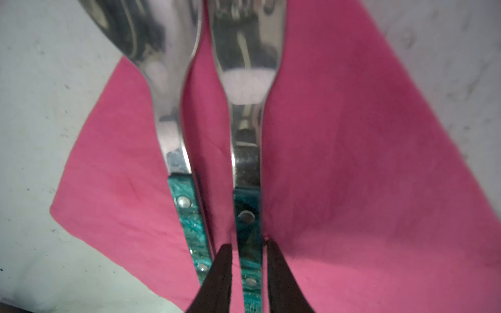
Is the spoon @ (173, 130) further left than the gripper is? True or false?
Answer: true
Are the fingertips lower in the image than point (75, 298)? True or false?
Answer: false
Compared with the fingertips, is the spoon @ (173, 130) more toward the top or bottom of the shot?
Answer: top
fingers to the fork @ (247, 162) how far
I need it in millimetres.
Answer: 54 mm
